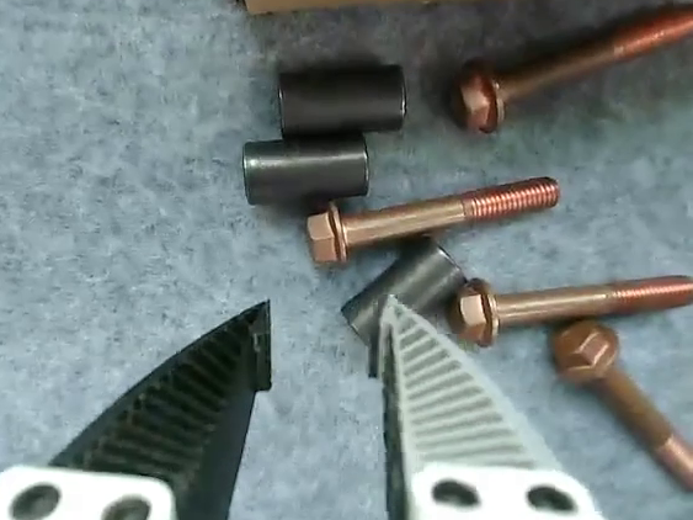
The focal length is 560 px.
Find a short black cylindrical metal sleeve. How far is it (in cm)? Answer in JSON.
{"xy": [412, 285], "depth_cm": 15.1}
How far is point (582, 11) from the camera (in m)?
0.152
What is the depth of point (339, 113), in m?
0.144
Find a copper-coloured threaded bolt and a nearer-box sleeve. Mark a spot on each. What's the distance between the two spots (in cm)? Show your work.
Copper-coloured threaded bolt: at (575, 302), depth ≈ 16.0 cm
Nearer-box sleeve: at (344, 101), depth ≈ 14.3 cm
Gap across the image ≈ 8.6 cm
Depth gap = 16.0 − 14.3 = 1.7 cm
Straight-line distance = √(gap across the image² + depth gap²) = √(8.6² + 1.7²) = 8.8 cm
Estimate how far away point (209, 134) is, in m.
0.157
